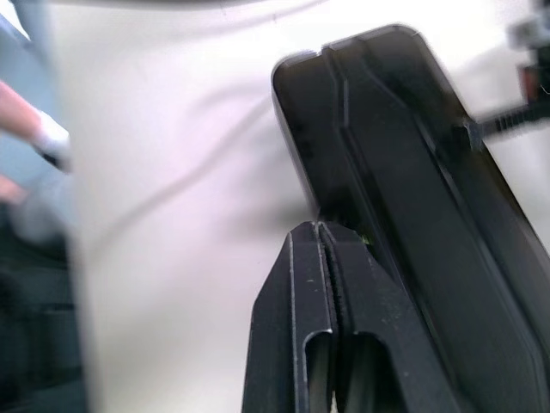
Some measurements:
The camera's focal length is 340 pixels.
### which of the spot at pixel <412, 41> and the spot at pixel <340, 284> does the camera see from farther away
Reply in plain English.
Farther: the spot at pixel <412, 41>

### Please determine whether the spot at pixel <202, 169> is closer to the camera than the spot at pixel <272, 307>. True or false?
false

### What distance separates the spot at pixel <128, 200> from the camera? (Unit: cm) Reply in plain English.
Maybe 18.0 centimeters.

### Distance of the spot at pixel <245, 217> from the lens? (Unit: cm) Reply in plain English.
It's 17.2 centimeters away.

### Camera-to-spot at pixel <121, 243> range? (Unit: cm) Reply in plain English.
The camera is 17.3 centimeters from the spot at pixel <121, 243>.

